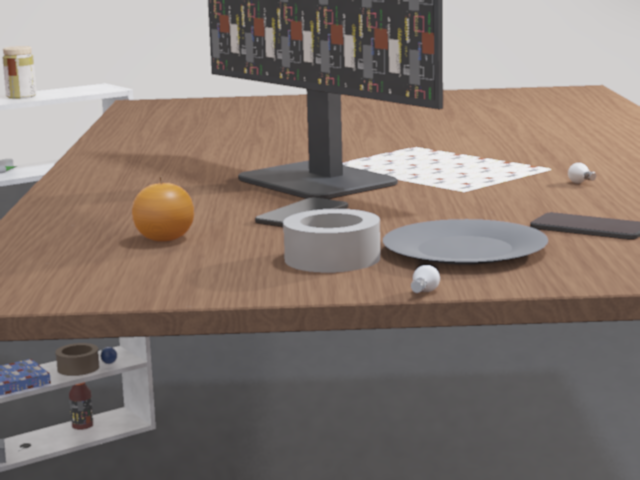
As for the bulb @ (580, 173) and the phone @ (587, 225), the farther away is the bulb.
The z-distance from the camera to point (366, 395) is 3.34 m.
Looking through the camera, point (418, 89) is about 1.71 m away.
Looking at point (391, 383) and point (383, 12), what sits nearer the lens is point (383, 12).
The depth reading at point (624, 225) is 1.59 m.
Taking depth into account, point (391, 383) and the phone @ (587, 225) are 1.87 m apart.
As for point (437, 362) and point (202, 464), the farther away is point (437, 362).
